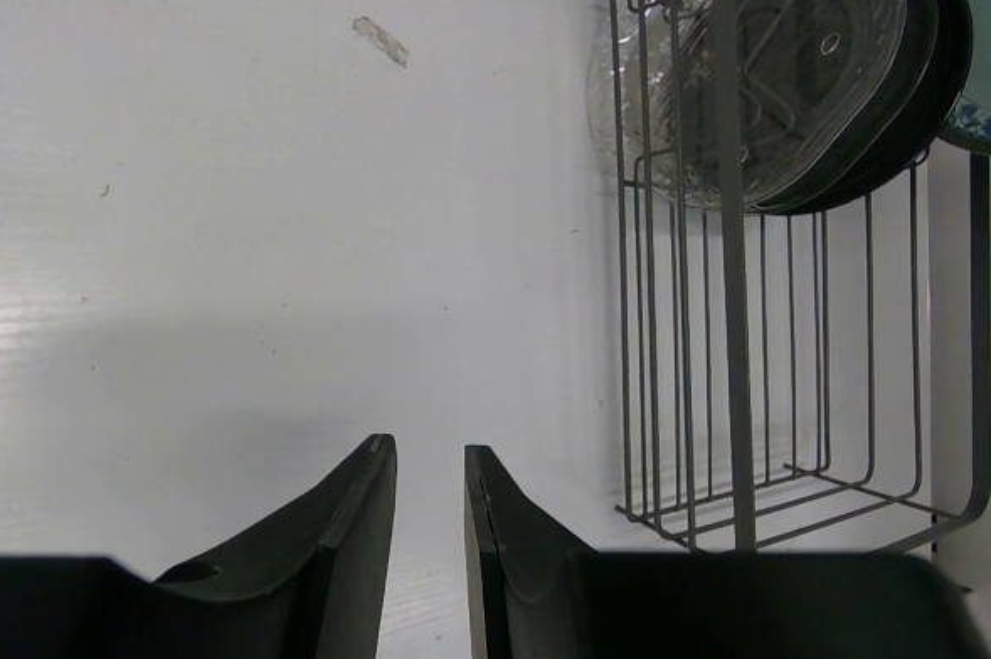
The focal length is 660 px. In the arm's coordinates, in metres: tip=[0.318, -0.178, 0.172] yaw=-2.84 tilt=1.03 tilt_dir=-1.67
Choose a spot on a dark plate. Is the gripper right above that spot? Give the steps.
Dark plate: pixel (899, 86)
Where the gripper would land: (239, 425)
Offset right in the picture ≈ 0.257 m
Offset up in the picture ≈ 0.158 m
Picture right, in the arm's axes = (cos(yaw), sin(yaw)) = (cos(-2.84), sin(-2.84)) = (-0.955, -0.297)
Picture up, in the arm's axes = (-sin(yaw), cos(yaw)) = (0.297, -0.955)
Move = offset right * picture right + offset up * picture up = 0.257 * (-0.955, -0.297) + 0.158 * (0.297, -0.955) = (-0.199, -0.227) m
Target = tip + move = (0.318, -0.178) + (-0.199, -0.227) = (0.119, -0.405) m
Length of the move = sqrt((-0.199)^2 + (-0.227)^2) = 0.302 m
Lined up (within 0.02 m)? 0.302 >= 0.02, so no
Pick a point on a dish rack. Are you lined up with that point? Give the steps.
Dish rack: pixel (776, 332)
Where the gripper would land: (239, 425)
Offset right in the picture ≈ 0.381 m
Offset up in the picture ≈ 0.062 m
Picture right, in the arm's axes = (cos(yaw), sin(yaw)) = (cos(-2.84), sin(-2.84)) = (-0.955, -0.297)
Picture up, in the arm's axes = (-sin(yaw), cos(yaw)) = (0.297, -0.955)
Move = offset right * picture right + offset up * picture up = 0.381 * (-0.955, -0.297) + 0.062 * (0.297, -0.955) = (-0.345, -0.172) m
Target = tip + move = (0.318, -0.178) + (-0.345, -0.172) = (-0.027, -0.350) m
Length of the move = sqrt((-0.345)^2 + (-0.172)^2) = 0.385 m
Lined up (within 0.02 m)? 0.385 >= 0.02, so no
